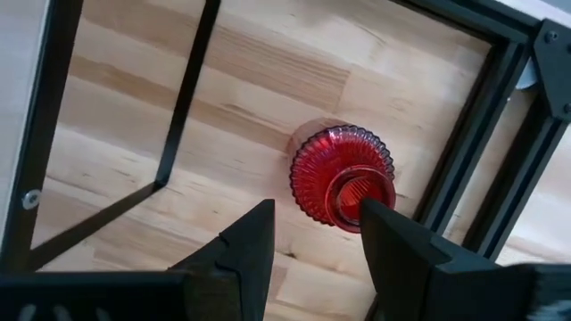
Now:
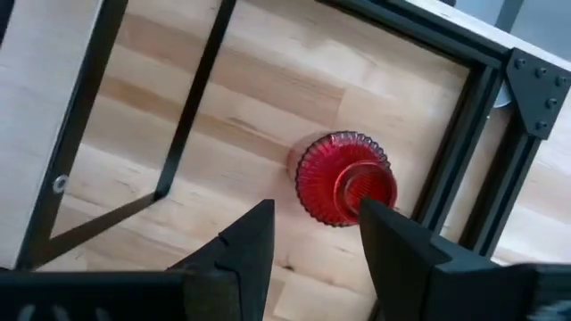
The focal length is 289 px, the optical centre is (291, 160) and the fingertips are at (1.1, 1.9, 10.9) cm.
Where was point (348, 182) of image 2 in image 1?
[343, 188]
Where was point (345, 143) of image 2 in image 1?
[343, 140]
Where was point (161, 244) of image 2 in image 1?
[165, 233]
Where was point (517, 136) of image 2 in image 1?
[541, 119]
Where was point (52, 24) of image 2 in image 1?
out of view
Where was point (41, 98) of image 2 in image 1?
out of view
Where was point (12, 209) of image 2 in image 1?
out of view
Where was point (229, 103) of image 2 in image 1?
[226, 89]
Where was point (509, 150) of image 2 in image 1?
[531, 133]
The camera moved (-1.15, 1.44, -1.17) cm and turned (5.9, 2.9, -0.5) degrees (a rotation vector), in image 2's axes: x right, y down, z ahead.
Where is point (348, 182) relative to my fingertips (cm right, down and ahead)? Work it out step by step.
Same point in image 1: (343, 188)
Lens distortion: small
Corrected for the turn = (343, 188) rotated by (-5.9, -2.9, 0.5) degrees = (328, 219)
Disparity in y = 219 - 182 = 37 px
Pixels from centre = 219 - 160 = 59 px
Depth = (focal length * move down - pixels from centre * move ahead) / disparity = (289 * 1.44 - 59 * (-1.17)) / 37 = (416.16 - (-69.03)) / 37 = 485.19 / 37 = 13.1 cm
Right of the camera = (x - centre x) * depth / focal length = (348 - 291) * 13.1 / 289 = 2.6 cm
Down from the camera = (y - centre y) * depth / focal length = (182 - 160) * 13.1 / 289 = 1.0 cm
Offset = (right, down, depth) - fingertips = (2.6, 1.0, 13.1) - (1.1, 1.9, 10.9) = (1.5, -0.9, 2.2) cm
Between the fingers? no
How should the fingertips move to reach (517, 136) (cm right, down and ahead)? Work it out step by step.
Same point in image 1: (541, 119)
Lens distortion: small
Corrected for the turn = (541, 119) rotated by (-5.9, -2.9, 0.5) degrees = (515, 152)
Disparity in y = 152 - 136 = 16 px
Pixels from centre = 152 - 160 = -8 px
Depth = (focal length * move down - pixels from centre * move ahead) / disparity = (289 * 1.44 - (-8) * (-1.17)) / 16 = (416.16 - 9.36) / 16 = 406.8 / 16 = 25.4 cm
Right of the camera: about 20.2 cm
Down from the camera: about -2.1 cm
Offset = (right, down, depth) - fingertips = (20.2, -2.1, 25.4) - (1.1, 1.9, 10.9) = (19.1, -4.0, 14.5) cm
Between the fingers? no
